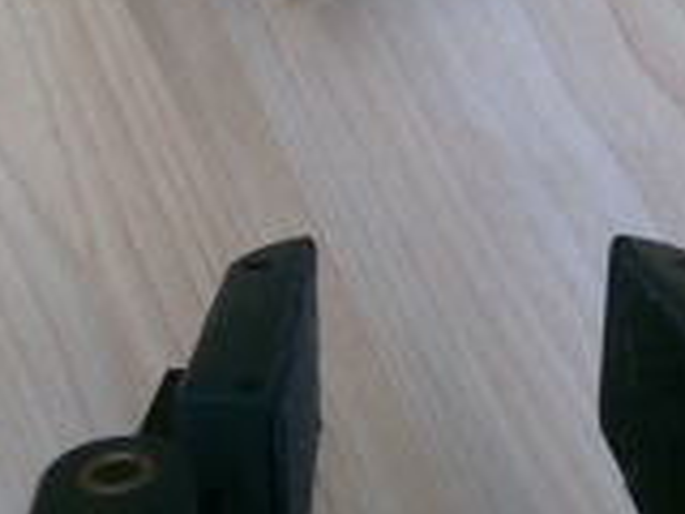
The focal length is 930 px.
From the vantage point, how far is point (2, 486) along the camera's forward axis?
156mm

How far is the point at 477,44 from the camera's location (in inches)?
6.96

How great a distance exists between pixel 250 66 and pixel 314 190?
2.6cm

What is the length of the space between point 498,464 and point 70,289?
0.266 feet

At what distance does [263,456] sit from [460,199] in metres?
0.107

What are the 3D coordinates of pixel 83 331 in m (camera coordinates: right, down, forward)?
(-0.044, 0.013, 0.161)

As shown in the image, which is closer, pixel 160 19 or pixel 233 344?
pixel 233 344

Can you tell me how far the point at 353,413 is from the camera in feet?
0.540

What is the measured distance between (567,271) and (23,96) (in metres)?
0.103

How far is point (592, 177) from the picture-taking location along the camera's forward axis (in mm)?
176

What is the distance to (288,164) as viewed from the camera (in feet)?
0.555

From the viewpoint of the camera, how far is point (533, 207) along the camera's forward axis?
0.174m

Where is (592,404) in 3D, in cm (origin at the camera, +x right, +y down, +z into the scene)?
(4.6, 2.7, 17.0)

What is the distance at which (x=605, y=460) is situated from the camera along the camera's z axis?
169mm

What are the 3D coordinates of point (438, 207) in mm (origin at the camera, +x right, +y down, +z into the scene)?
(18, -9, 171)

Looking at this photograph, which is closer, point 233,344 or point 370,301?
point 233,344

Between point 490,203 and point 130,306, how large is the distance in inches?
2.65

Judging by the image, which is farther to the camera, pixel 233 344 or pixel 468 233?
pixel 468 233

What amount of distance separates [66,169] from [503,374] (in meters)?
0.086

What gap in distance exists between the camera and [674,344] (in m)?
0.080

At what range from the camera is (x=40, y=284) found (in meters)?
0.161
